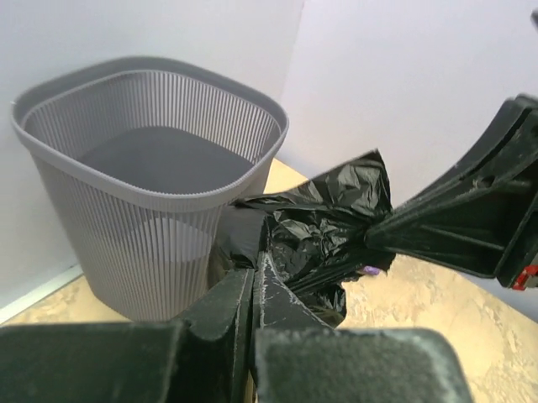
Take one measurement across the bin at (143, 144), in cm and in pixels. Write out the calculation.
True span ≈ 28.2 cm
Edges: (62, 222), (285, 114)
Apparent span = √((285 - 62)² + (222 - 114)²) = 248 px
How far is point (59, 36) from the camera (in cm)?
34.9
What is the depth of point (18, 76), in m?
0.338
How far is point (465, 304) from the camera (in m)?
0.640
